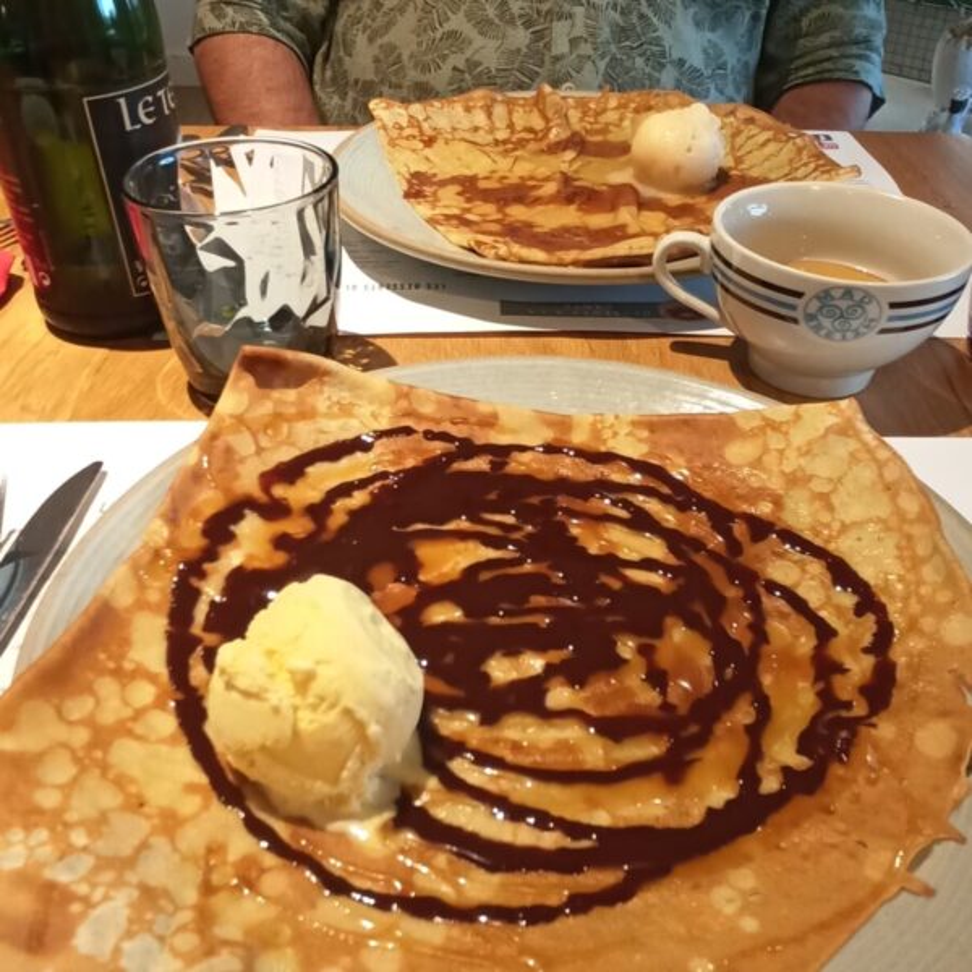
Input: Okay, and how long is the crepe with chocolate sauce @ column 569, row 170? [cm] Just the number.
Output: 23.6
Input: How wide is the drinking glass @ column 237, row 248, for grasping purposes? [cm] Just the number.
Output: 7.7
